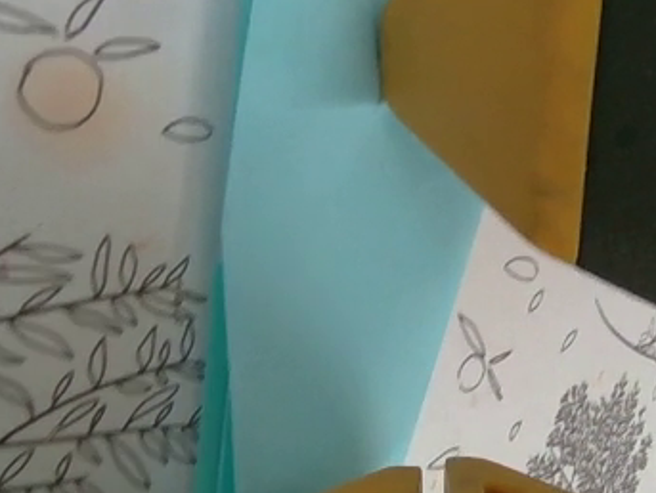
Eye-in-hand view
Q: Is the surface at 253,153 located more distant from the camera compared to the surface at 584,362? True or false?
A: False.
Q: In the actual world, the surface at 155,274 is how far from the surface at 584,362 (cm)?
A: About 9.8 cm.
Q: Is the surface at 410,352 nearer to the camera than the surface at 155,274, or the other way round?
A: The surface at 155,274.
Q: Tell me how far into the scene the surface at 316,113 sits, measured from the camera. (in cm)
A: About 9.9 cm.
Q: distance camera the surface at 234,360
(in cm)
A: About 9.7 cm.
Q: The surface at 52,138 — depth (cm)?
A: About 8.0 cm.
